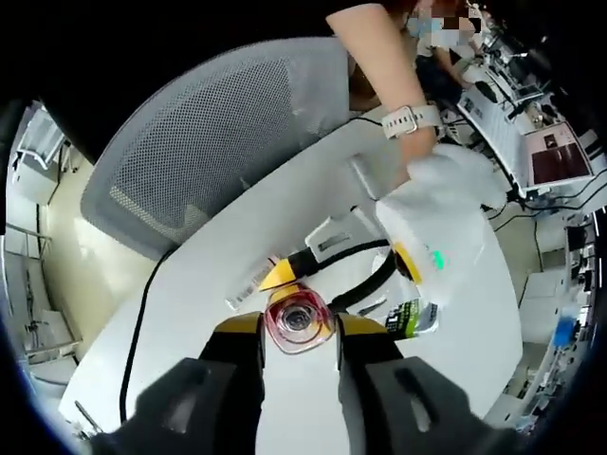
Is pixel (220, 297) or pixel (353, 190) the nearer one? Pixel (220, 297)
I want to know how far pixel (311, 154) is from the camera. About 31.5 centimetres
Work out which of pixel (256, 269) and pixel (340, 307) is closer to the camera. Pixel (340, 307)
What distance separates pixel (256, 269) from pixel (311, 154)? About 20.1 centimetres
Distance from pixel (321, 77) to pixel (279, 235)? About 25.6 centimetres
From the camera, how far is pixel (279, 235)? About 28.3 centimetres
